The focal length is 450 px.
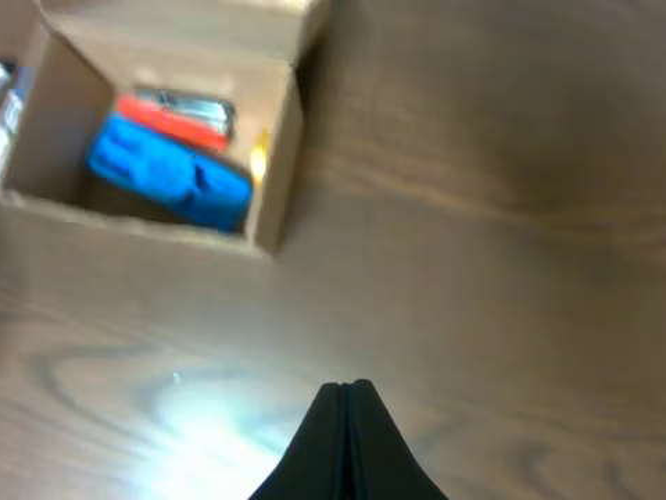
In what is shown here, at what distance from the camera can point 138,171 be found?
399 millimetres

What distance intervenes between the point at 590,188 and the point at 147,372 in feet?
1.437

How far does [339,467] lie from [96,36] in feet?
1.263

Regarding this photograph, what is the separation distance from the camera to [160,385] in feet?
1.314

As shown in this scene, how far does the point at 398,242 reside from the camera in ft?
1.348

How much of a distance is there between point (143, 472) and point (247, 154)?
295 millimetres

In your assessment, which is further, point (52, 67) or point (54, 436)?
point (54, 436)

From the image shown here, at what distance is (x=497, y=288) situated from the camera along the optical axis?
402mm

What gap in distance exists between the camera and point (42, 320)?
0.412 m

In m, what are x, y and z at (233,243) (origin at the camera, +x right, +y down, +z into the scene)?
(-0.069, -0.004, 0.318)

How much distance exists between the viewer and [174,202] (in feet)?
1.298

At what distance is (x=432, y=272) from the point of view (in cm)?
40.6

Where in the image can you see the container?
(271,181)

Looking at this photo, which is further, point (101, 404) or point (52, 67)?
point (101, 404)

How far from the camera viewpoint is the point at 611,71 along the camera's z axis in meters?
0.428

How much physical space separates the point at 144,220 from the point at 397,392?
10.89 inches

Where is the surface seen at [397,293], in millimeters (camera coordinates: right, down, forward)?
(58, 39, 404)

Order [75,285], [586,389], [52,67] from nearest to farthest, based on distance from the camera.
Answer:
[52,67] < [586,389] < [75,285]
